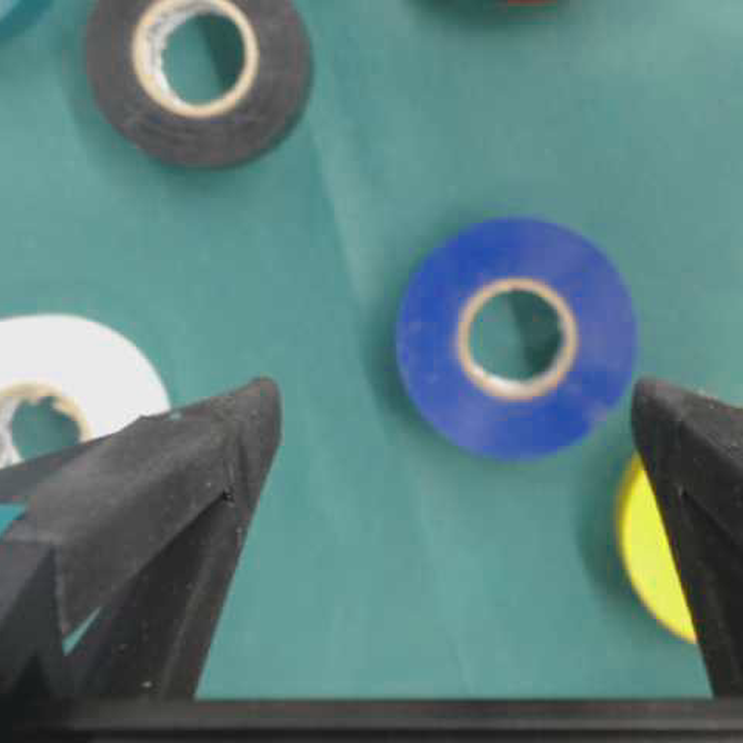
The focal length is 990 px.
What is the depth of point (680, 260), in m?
0.322
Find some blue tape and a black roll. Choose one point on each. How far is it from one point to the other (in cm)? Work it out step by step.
Blue tape: at (429, 341), depth ~ 30.8 cm
Black roll: at (274, 92), depth ~ 29.9 cm
Gap across the image ~ 8.9 cm
Depth gap = 30.8 - 29.9 = 0.9 cm
Total distance = sqrt(gap across the image**2 + depth gap**2) = sqrt(8.9**2 + 0.9**2) = 8.9 cm
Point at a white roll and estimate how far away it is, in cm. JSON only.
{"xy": [87, 362], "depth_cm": 30.5}
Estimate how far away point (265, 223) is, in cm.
32.0
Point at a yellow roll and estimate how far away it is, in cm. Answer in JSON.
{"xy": [644, 540], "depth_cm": 31.1}
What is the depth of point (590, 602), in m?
0.331
